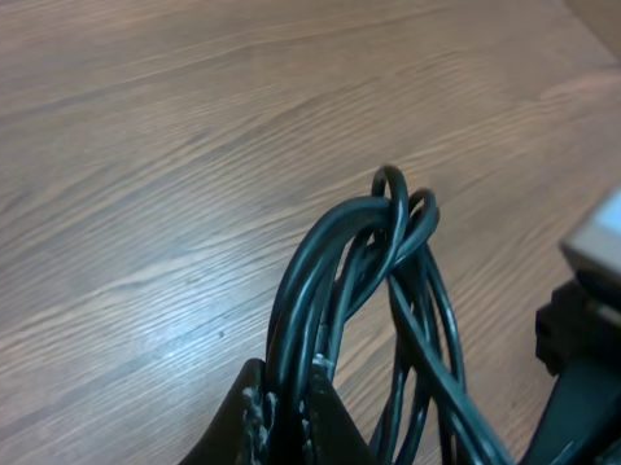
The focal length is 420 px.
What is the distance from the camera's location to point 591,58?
76.5cm

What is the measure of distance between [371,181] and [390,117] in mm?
112

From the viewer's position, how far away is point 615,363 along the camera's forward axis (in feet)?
0.503

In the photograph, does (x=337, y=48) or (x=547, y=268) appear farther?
(x=337, y=48)

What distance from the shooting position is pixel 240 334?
1.298ft

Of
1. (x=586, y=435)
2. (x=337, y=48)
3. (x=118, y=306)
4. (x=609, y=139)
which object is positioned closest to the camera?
(x=586, y=435)

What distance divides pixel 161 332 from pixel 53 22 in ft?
1.256

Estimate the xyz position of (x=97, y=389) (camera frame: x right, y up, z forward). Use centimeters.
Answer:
(-17.8, -13.2, 34.3)

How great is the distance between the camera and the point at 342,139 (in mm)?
527

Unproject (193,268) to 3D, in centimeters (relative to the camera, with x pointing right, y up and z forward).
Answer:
(-11.4, -3.5, 40.7)

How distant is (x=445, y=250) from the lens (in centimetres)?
50.4

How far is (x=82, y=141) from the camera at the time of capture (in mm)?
424

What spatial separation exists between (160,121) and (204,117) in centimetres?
4.9

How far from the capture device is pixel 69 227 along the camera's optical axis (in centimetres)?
38.7

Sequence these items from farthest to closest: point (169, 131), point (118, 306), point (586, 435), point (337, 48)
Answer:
point (337, 48), point (169, 131), point (118, 306), point (586, 435)

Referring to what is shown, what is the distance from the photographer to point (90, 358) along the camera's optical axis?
0.350 metres

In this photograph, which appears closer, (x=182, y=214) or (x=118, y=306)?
(x=118, y=306)

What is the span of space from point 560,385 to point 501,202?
44.2 centimetres

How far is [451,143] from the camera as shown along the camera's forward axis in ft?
1.898

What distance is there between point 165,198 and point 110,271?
0.298 ft

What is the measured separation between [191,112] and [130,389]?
300 millimetres

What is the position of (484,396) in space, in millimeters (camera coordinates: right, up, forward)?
(181, -172, 445)

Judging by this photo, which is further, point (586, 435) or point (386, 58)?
point (386, 58)
